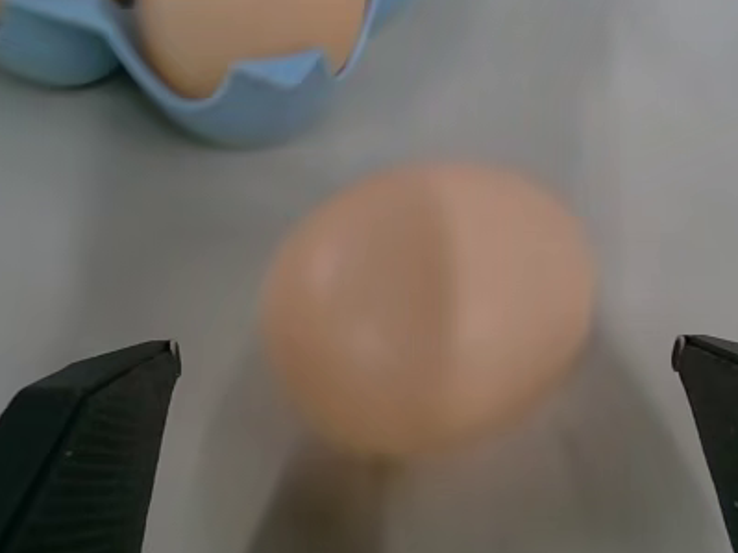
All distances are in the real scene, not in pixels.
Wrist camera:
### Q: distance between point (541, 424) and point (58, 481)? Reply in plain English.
The estimated distance from point (58, 481) to point (541, 424) is 69 millimeters.

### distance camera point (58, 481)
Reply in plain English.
The z-distance from the camera to point (58, 481) is 65 millimeters.

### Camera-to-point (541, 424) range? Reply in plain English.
As far as I can tell, point (541, 424) is 109 millimeters from the camera.

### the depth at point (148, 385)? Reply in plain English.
Relative to the camera, point (148, 385) sits at a depth of 88 millimeters.

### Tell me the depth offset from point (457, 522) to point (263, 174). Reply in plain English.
The distance from the camera to point (263, 174) minus the distance to point (457, 522) comes out to 43 millimeters.

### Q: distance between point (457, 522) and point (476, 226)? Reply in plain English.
From point (457, 522) to point (476, 226) it is 42 millimeters.

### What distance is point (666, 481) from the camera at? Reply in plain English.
The z-distance from the camera to point (666, 481) is 103 millimeters.

